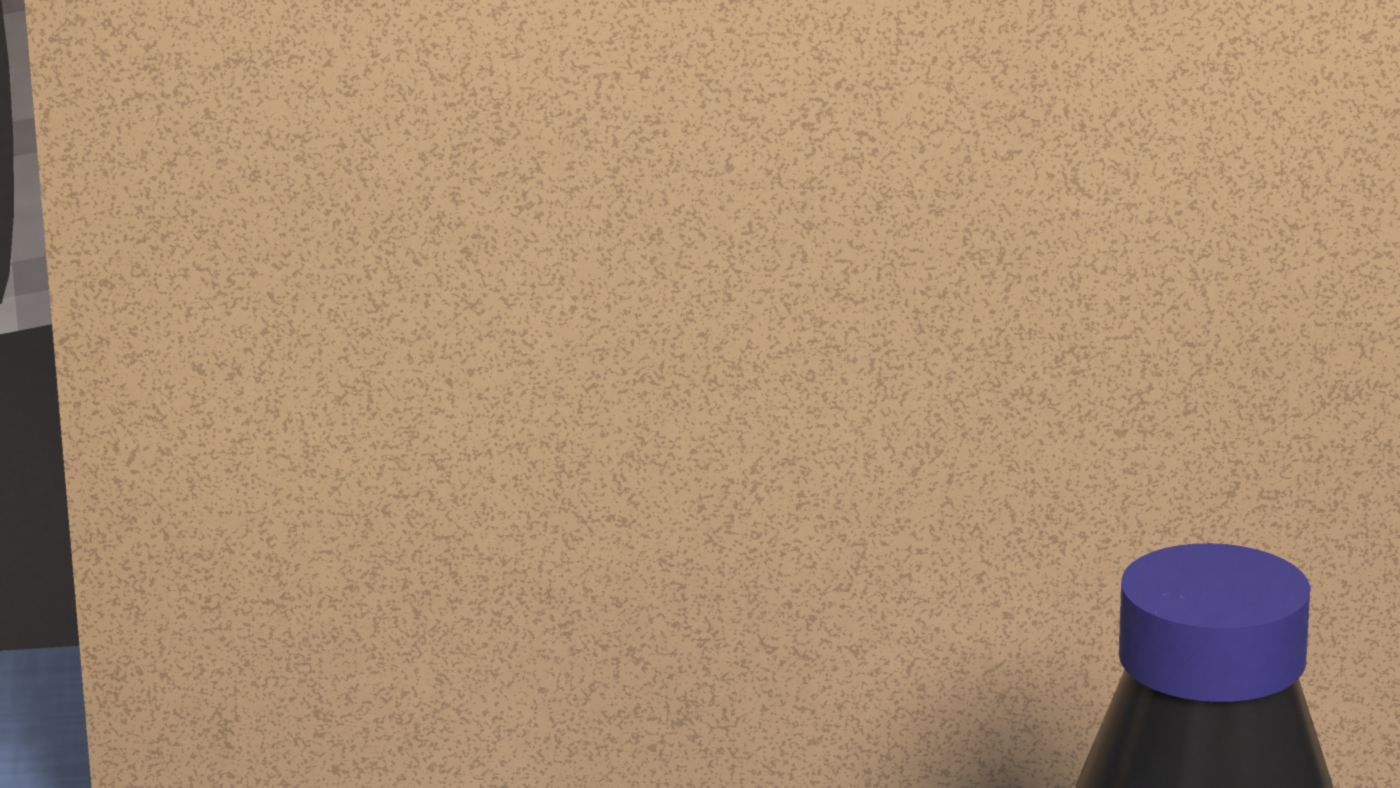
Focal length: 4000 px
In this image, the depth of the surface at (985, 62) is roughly 73.4 cm.
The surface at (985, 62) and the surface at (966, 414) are 7.1 cm apart.
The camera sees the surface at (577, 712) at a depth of 78.9 cm.
